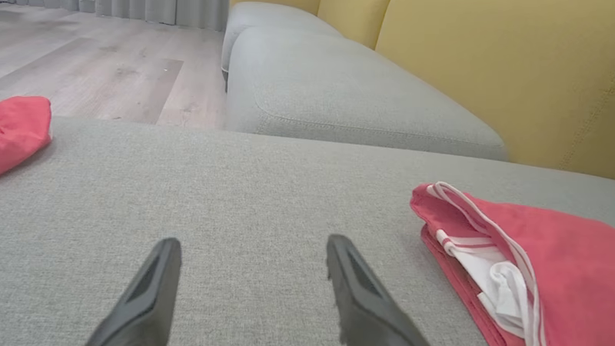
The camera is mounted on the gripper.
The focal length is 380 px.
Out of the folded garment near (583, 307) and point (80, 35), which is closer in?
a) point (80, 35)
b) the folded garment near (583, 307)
b) the folded garment near (583, 307)
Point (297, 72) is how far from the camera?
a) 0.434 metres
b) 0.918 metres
b) 0.918 metres
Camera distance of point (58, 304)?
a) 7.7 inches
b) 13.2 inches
a) 7.7 inches
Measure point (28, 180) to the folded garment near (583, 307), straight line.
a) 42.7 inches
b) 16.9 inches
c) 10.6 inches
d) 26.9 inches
b) 16.9 inches
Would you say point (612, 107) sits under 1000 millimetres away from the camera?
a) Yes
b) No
a) Yes
